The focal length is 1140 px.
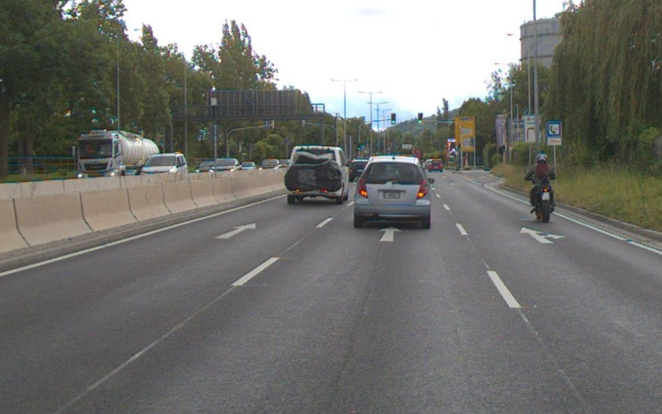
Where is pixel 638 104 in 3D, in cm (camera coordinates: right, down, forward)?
(1387, -438, 5040)

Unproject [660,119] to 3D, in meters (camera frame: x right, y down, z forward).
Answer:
(14.99, -3.75, 50.65)

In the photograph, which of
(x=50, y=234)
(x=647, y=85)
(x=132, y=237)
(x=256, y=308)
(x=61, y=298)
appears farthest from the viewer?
(x=647, y=85)

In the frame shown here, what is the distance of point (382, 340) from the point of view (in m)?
9.92

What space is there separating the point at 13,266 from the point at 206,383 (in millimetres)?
8982

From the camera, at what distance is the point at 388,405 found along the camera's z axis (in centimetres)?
731

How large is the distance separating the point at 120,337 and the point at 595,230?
1849 cm

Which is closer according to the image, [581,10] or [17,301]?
[17,301]

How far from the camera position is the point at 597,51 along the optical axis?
4979 centimetres

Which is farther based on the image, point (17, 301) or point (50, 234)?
point (50, 234)

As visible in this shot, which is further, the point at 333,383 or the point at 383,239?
the point at 383,239

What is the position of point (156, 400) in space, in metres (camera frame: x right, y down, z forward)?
(-1.09, 1.16, 7.50)

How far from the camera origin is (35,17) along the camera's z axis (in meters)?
64.8

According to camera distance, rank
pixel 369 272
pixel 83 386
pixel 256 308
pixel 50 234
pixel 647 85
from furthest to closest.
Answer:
pixel 647 85 → pixel 50 234 → pixel 369 272 → pixel 256 308 → pixel 83 386

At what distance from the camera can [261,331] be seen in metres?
10.5

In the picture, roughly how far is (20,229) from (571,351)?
453 inches

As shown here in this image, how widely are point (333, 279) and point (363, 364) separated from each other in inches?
256

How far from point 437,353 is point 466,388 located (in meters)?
1.39

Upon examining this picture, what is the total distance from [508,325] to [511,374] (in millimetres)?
2644

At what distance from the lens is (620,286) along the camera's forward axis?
14.3 metres

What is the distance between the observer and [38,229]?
19330 mm

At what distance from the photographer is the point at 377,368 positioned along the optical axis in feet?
28.4

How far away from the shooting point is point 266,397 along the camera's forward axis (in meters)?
7.56
